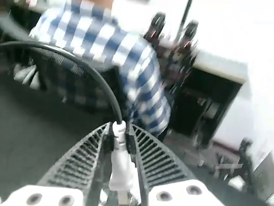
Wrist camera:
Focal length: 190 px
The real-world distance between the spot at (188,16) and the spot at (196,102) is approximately 0.64 m.
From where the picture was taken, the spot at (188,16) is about 1.43 m away.
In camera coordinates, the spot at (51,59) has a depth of 0.57 m.
